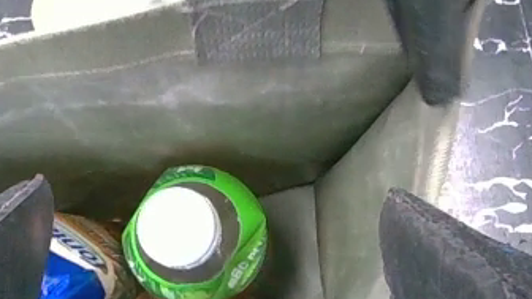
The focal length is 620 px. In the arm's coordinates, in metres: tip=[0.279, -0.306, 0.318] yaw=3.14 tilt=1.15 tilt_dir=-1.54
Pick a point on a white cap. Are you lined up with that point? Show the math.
White cap: at (176, 222)
Spot straight below the gripper: (236, 243)
Gap right in the image: about -0.022 m
Gap up in the image: about 0.006 m
Image right, in the arm's axes = (cos(yaw), sin(yaw)) = (cos(3.14), sin(3.14)) = (-1.000, 0.002)
Image up, in the arm's axes = (-sin(yaw), cos(yaw)) = (-0.002, -1.000)
Move = gap right * image right + gap up * image up = -0.022 * (-1.000, 0.002) + 0.006 * (-0.002, -1.000) = (0.022, -0.006) m
Goal = tip + move = (0.279, -0.306) + (0.022, -0.006) = (0.301, -0.312) m
Length of the move = sqrt(0.022^2 + (-0.006)^2) = 0.023 m
Lined up (within 0.02 m)? 0.023 >= 0.02, so no
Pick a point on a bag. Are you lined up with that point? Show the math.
Bag: at (274, 79)
Spot straight below the gripper: (236, 243)
Gap right in the image: about 0.015 m
Gap up in the image: about 0.049 m
Image right, in the arm's axes = (cos(yaw), sin(yaw)) = (cos(3.14), sin(3.14)) = (-1.000, 0.002)
Image up, in the arm's axes = (-sin(yaw), cos(yaw)) = (-0.002, -1.000)
Move = gap right * image right + gap up * image up = 0.015 * (-1.000, 0.002) + 0.049 * (-0.002, -1.000) = (-0.015, -0.049) m
Goal = tip + move = (0.279, -0.306) + (-0.015, -0.049) = (0.264, -0.355) m
Length of the move = sqrt((-0.015)^2 + (-0.049)^2) = 0.051 m
Lined up (within 0.02 m)? 0.051 >= 0.02, so no
